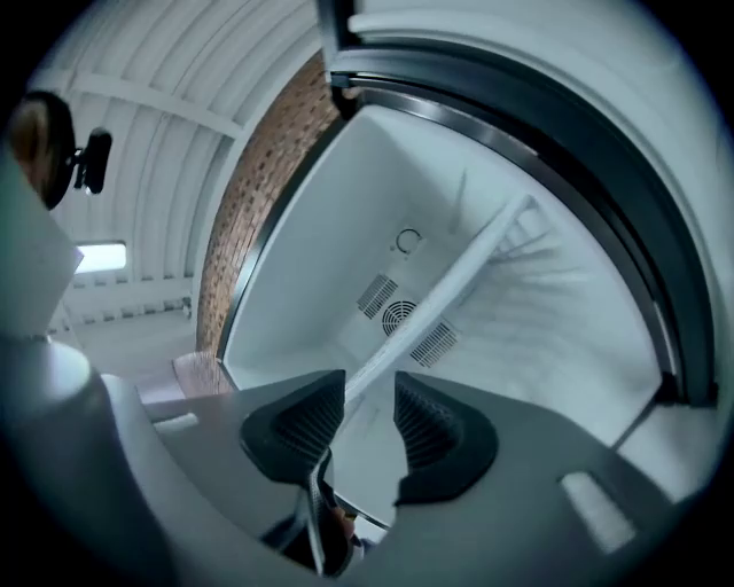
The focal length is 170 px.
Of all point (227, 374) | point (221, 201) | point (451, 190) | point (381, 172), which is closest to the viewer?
point (451, 190)

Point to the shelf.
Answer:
[482,257]

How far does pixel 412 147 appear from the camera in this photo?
0.416ft

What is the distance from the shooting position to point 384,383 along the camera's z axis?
1.089 ft

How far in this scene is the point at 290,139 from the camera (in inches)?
24.78

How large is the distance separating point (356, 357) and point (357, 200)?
29.9cm

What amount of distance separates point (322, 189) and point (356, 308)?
0.241 metres

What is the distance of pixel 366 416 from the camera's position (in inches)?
11.00

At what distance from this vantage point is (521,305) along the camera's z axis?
0.237 m

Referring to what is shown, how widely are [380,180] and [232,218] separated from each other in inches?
44.41

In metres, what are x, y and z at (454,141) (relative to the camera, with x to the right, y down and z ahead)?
(0.061, -0.104, 0.092)

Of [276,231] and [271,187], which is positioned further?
[271,187]

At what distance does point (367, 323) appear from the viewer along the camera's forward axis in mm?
340

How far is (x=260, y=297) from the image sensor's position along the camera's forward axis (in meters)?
0.187

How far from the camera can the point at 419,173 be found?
0.532ft

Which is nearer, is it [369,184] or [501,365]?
[369,184]

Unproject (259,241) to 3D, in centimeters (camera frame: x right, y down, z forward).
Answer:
(-11.4, -5.0, 16.1)

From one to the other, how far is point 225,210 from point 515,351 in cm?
152.5
